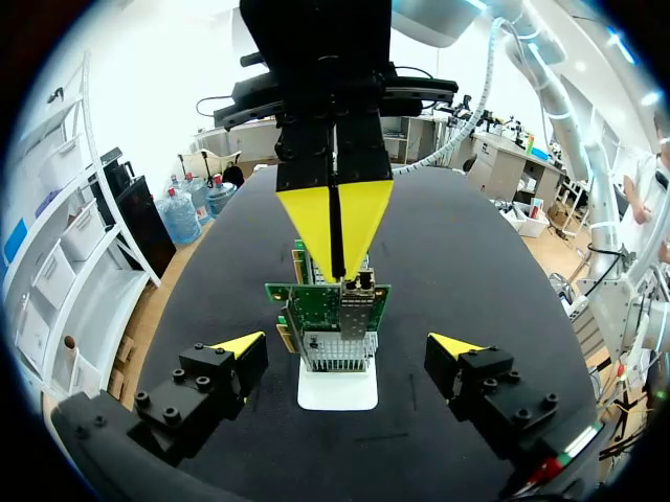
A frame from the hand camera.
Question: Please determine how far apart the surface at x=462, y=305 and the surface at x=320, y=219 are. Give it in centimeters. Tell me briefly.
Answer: 26.4 cm or so.

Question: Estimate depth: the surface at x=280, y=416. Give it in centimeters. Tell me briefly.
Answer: Maybe 17.0 cm.

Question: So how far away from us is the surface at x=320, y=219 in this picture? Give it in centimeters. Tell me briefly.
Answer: 8.9 cm or so.

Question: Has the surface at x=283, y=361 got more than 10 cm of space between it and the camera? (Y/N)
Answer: Y

